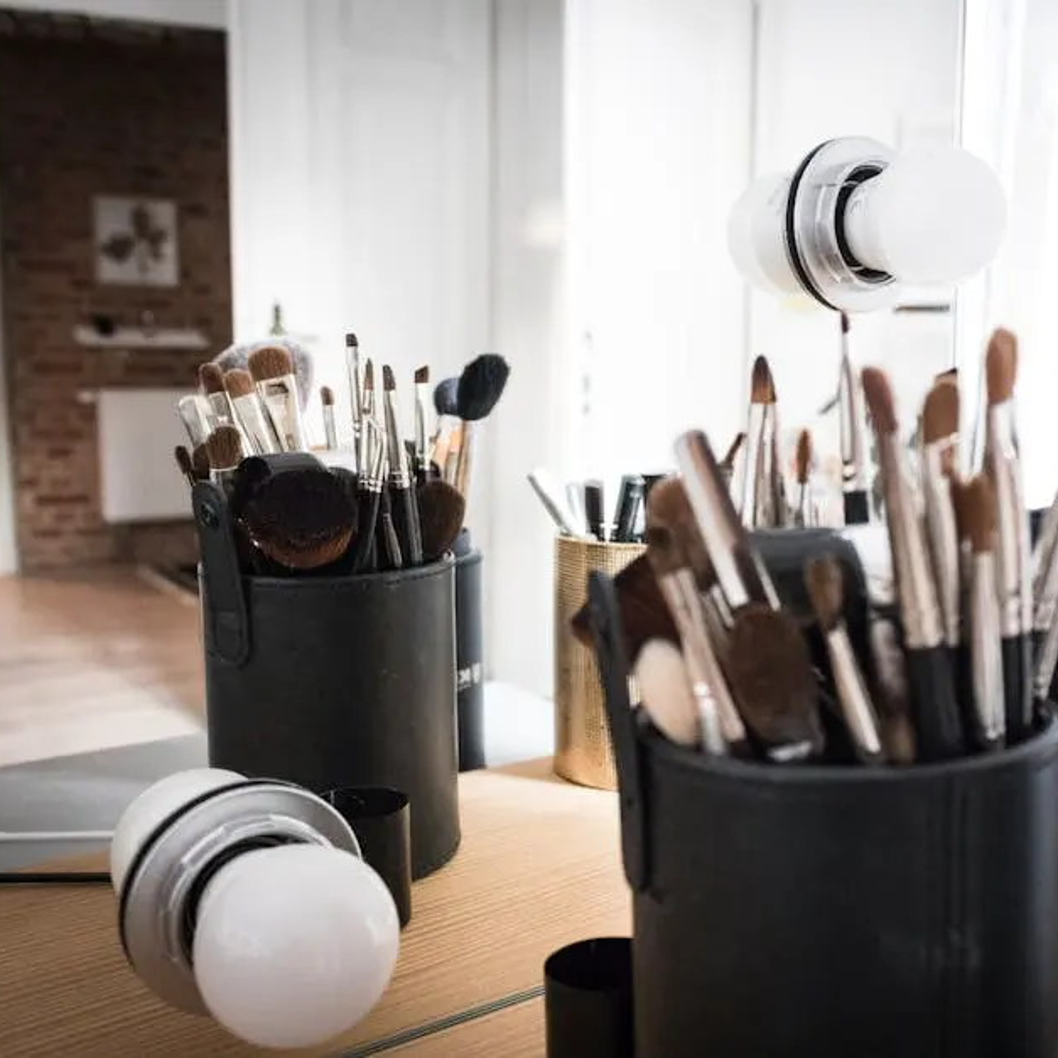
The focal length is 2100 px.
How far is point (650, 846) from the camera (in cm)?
47.3
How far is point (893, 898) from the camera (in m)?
0.455
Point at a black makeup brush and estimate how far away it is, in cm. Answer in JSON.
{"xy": [915, 588], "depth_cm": 45.3}
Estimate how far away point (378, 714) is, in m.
0.651
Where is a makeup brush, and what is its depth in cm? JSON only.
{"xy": [1009, 537], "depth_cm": 46.7}
